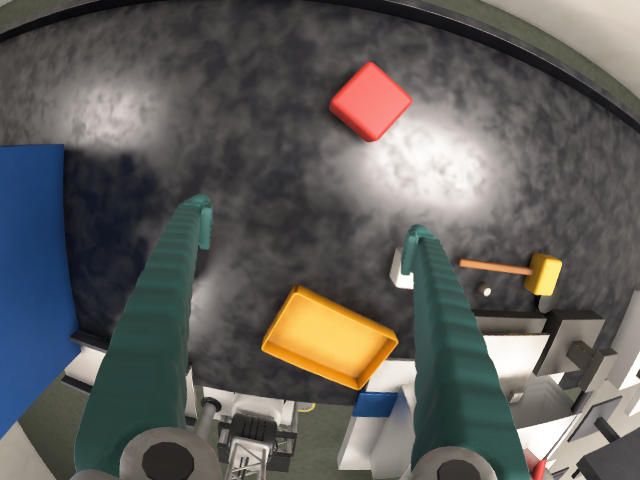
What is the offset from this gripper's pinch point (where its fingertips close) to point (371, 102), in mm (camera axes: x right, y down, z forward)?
(84, -186, 100)

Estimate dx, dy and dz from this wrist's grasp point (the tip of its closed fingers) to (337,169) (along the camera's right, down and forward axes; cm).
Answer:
(4.0, -10.7, 19.3)

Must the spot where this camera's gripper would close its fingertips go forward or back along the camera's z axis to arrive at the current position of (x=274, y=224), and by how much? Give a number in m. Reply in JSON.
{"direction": "forward", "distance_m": 0.215}

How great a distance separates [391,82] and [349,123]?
0.295 ft

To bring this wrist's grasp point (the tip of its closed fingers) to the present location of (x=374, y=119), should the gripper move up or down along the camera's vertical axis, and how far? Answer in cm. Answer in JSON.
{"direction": "up", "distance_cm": 16.3}

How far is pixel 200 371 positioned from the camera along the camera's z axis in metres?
0.600

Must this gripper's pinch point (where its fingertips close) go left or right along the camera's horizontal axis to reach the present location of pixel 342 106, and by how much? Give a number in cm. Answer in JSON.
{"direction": "right", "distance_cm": 4.3}

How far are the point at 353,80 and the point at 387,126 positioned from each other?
3.24 inches

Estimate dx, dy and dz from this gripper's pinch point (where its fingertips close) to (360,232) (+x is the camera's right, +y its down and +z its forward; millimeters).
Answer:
(81, -5, 222)

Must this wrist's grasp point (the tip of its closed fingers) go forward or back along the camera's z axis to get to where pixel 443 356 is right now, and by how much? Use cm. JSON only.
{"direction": "back", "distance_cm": 21.0}

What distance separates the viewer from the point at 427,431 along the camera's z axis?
2.87 inches

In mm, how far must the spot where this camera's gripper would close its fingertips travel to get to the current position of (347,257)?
244

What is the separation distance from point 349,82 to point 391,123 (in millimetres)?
84

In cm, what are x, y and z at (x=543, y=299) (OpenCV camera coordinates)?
(50.0, 13.3, 55.4)

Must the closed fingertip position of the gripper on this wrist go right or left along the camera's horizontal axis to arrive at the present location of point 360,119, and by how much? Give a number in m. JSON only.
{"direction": "right", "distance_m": 0.068}

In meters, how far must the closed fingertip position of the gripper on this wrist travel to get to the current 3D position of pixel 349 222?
0.227

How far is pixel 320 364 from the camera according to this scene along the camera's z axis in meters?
0.590

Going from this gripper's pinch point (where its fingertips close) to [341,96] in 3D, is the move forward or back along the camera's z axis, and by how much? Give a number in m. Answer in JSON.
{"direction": "forward", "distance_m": 0.097}

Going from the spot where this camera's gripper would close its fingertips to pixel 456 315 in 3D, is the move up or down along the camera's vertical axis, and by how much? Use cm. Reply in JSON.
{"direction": "down", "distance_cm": 4.1}

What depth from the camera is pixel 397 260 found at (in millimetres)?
510
